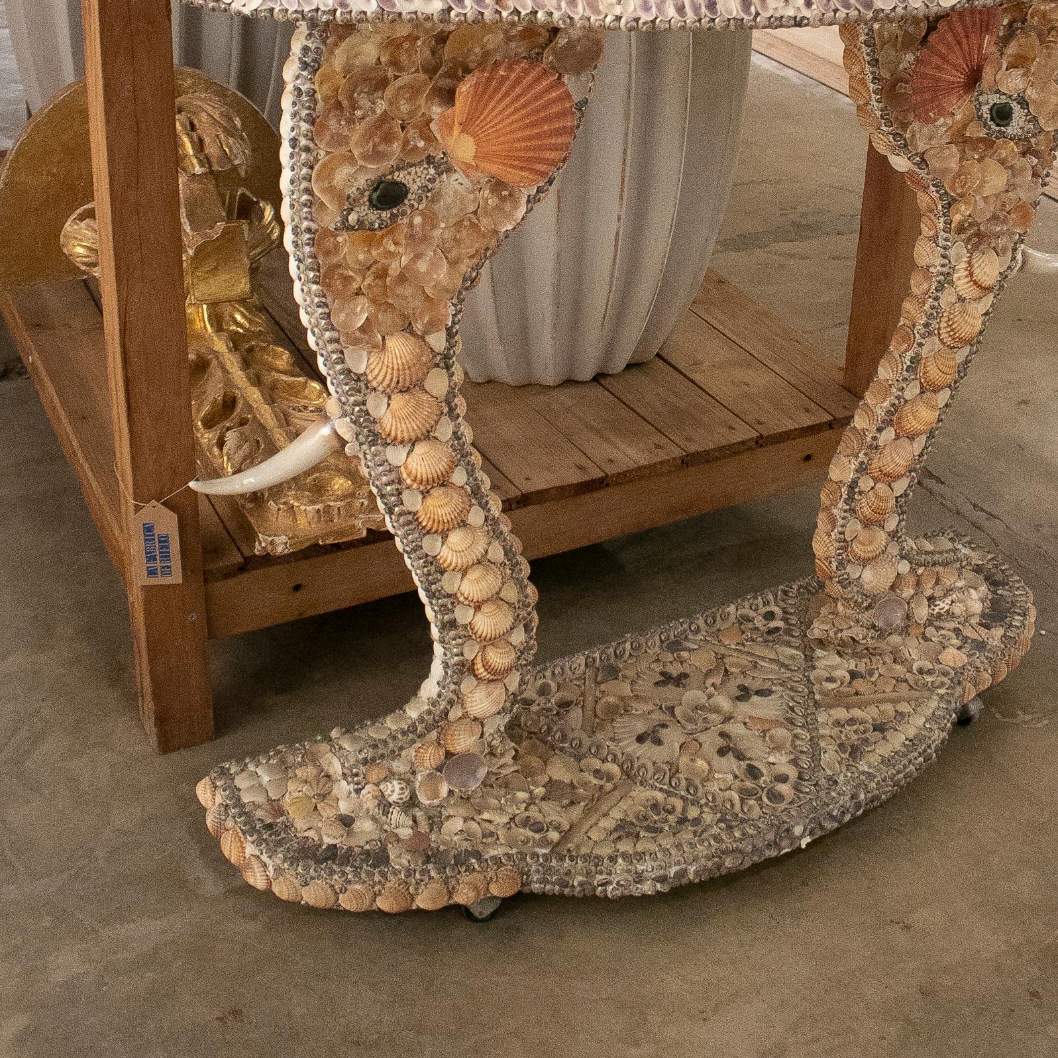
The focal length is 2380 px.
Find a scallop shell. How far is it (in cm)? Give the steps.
Pixel: (509, 122)
Endpoints: (440, 141), (572, 105)
Size in the image = sqrt((572 - 440)^2 + (141 - 105)^2) = 137 px
Real size: about 10.7 cm
Depth = focal length * real size / size in the image = 2380 * 10.7 / 137 = 185.9 cm
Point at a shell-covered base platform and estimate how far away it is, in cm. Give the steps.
Pixel: (628, 758)
Endpoints: (237, 864), (1025, 646)
Size in the image = sqrt((1025 - 237)^2 + (864 - 646)^2) = 818 px
Real size: about 74.8 cm
Depth = focal length * real size / size in the image = 2380 * 74.8 / 818 = 217.6 cm
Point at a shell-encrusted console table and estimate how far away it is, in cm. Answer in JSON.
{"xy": [465, 170], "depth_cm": 186.8}
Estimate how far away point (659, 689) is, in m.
2.294
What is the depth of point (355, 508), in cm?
230.3
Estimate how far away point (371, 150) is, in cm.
182.7
